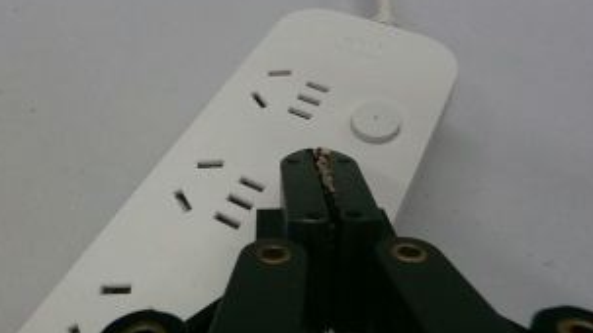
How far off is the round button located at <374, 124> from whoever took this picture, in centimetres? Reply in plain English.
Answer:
The estimated depth of the round button located at <374, 124> from the camera is 12.6 cm.
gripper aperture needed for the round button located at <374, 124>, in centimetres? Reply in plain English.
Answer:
The round button located at <374, 124> measures 1.4 cm across.
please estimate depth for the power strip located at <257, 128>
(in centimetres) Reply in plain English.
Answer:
The estimated depth of the power strip located at <257, 128> from the camera is 13.0 cm.
